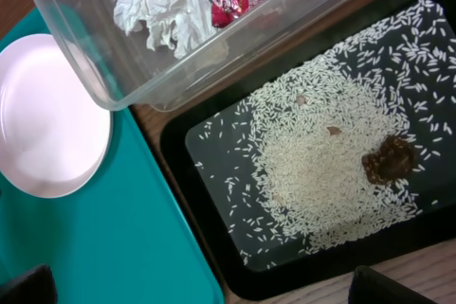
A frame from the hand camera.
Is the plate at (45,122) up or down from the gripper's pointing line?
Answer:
down
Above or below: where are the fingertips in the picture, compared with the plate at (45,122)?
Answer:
below
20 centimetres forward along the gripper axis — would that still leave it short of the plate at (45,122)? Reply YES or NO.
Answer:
YES
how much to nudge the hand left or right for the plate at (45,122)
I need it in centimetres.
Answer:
left: 19.1
